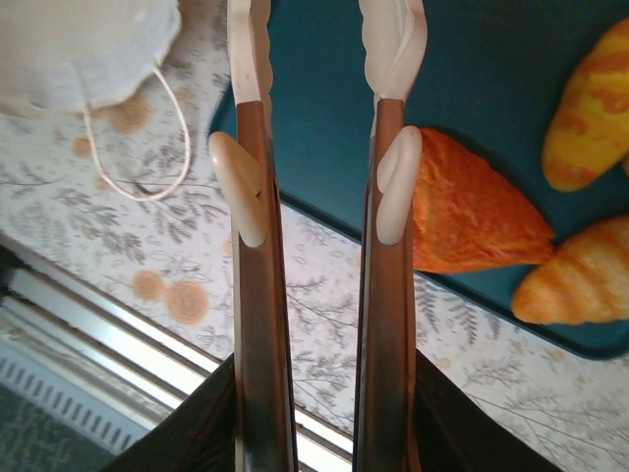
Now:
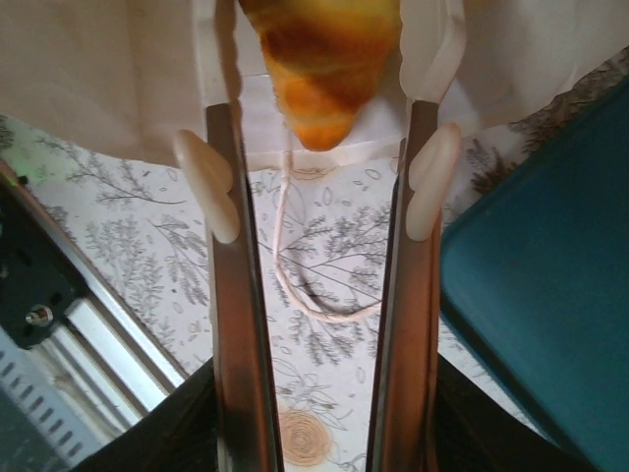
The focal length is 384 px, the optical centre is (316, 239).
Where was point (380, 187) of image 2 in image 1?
[176, 119]
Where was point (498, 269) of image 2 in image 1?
hidden
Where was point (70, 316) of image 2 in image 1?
[10, 283]
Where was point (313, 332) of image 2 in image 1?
[169, 223]
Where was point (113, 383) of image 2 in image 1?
[53, 322]
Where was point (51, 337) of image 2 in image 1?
[2, 306]
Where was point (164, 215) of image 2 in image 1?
[58, 189]
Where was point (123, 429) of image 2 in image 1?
[68, 353]
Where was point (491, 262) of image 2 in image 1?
hidden
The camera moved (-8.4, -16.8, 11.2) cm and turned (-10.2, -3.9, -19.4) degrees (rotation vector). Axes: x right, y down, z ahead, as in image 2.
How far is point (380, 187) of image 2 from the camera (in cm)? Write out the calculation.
Match in image 1: (176, 119)
Lens distortion: small
Corrected for the turn = (176, 119) rotated by (10.2, 3.9, 19.4) degrees = (256, 4)
Shift in y = 4 - 187 = -183 px
Pixels from centre = 4 - 239 = -235 px
Depth = (focal length · move down - pixels from centre · move ahead) / shift = (384 · (-16.8) - (-235) · 11.2) / (-183) = (-6451.2 - (-2632)) / (-183) = -3819.2 / (-183) = 20.9 cm
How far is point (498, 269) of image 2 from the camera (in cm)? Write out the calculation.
Match in image 1: hidden, so can't triangulate
Estimated depth ≈ 19.5 cm
